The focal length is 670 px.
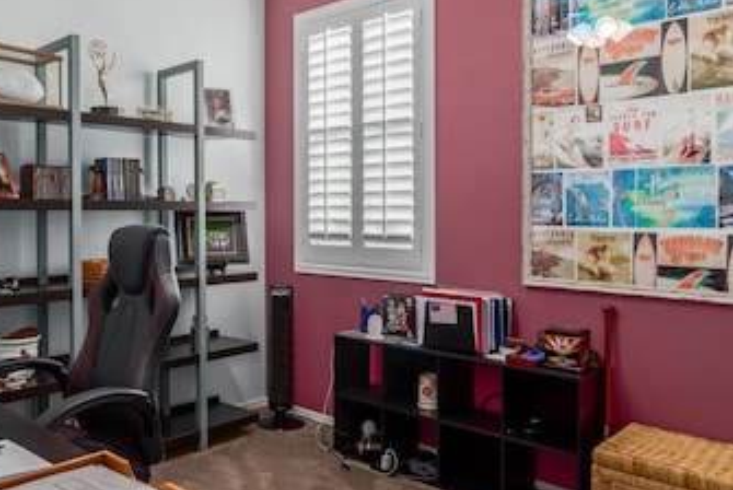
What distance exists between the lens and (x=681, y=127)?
285 cm

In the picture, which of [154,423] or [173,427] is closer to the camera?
[154,423]

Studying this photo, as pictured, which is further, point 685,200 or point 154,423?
point 685,200

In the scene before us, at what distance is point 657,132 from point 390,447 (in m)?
1.89

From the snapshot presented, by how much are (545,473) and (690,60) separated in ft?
6.11

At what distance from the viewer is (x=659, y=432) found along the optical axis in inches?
115

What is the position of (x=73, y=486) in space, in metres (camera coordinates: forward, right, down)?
(1.05, -0.48, 0.40)

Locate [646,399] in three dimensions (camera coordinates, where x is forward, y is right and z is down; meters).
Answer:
(3.05, 1.11, 0.62)

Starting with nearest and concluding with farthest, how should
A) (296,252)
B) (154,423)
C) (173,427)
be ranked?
(154,423)
(173,427)
(296,252)

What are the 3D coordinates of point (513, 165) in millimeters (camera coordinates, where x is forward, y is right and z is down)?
(3319, 664, -384)

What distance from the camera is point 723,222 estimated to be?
2.80 m

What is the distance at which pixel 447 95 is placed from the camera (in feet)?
11.5

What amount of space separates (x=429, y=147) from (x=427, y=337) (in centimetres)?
98

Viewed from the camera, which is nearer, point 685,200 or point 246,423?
point 685,200

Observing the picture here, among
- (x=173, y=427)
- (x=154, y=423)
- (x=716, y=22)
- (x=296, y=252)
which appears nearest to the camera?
(x=154, y=423)

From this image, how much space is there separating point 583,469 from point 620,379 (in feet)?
1.42

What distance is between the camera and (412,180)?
3.65m

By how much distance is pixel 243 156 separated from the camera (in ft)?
13.7

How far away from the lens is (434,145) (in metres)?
3.56

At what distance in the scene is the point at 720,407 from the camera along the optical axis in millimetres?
2883

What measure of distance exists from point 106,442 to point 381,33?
261 centimetres

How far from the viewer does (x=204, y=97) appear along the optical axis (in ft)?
12.2

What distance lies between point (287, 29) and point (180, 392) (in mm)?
2329
